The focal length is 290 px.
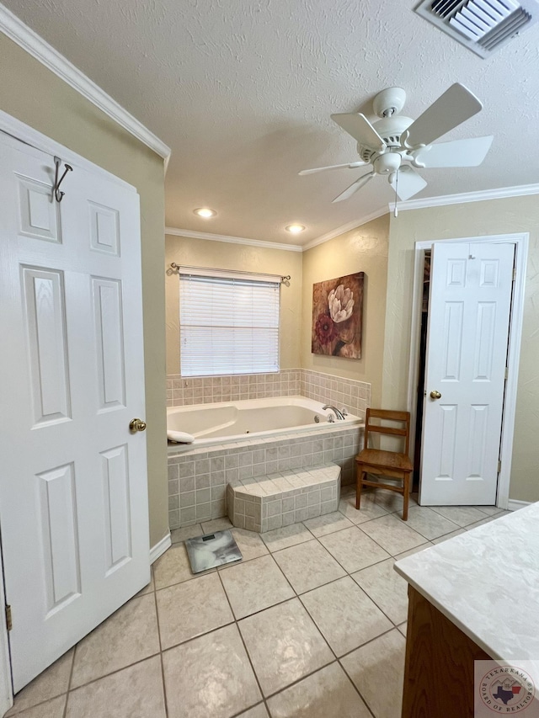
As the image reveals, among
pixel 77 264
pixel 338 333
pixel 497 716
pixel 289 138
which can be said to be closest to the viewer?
pixel 497 716

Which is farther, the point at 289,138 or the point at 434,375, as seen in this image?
the point at 434,375

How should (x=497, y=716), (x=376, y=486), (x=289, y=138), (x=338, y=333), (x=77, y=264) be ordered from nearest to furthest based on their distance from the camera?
(x=497, y=716) → (x=77, y=264) → (x=289, y=138) → (x=376, y=486) → (x=338, y=333)

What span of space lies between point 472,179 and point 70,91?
242 cm

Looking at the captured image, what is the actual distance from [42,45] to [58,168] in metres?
0.46

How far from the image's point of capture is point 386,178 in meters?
1.99

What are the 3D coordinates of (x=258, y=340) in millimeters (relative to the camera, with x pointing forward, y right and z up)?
(3605, -132, 232)

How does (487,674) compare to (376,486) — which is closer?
(487,674)

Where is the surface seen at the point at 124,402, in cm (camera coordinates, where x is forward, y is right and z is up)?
(141, -71, -21)

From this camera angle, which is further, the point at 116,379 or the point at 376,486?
the point at 376,486

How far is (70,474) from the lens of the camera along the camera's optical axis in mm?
1222

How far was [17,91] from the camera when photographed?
1.07 m

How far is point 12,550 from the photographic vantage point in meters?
1.06

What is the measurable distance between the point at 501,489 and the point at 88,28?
364cm

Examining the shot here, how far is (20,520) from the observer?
1079mm

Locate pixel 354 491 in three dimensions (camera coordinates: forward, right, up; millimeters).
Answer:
(2605, 775, -1206)

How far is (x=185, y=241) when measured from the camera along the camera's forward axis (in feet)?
10.3

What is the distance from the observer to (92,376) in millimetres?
1269

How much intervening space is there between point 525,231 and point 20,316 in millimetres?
3148

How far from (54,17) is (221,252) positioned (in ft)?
7.54

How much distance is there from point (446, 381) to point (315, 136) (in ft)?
6.49

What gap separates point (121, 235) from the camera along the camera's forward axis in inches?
53.3

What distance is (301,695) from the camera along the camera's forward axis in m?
1.11
